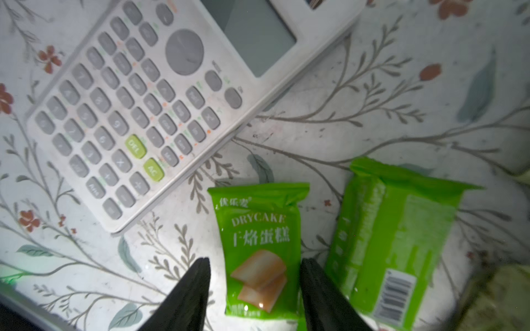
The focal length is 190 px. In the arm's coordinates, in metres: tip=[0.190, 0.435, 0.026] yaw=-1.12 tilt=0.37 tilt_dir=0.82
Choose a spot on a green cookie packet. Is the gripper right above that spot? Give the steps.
Green cookie packet: pixel (260, 243)
Going straight down, the gripper lands at: (258, 267)
Gap right in the image ~ 0.002 m
Gap up in the image ~ 0.013 m
Image right, in the arm's axes = (cos(yaw), sin(yaw)) = (cos(-1.12), sin(-1.12)) = (0.436, -0.900)
Image up, in the arm's axes = (-sin(yaw), cos(yaw)) = (0.900, 0.436)
Move = gap right * image right + gap up * image up = 0.002 * (0.436, -0.900) + 0.013 * (0.900, 0.436) = (0.013, 0.004) m
New position = tip + move = (0.190, 0.435) + (0.013, 0.004) = (0.203, 0.439) m
Distance to move = sqrt(0.013**2 + 0.004**2) = 0.014 m
Lined up (within 0.02 m)? 0.014 < 0.02, so yes
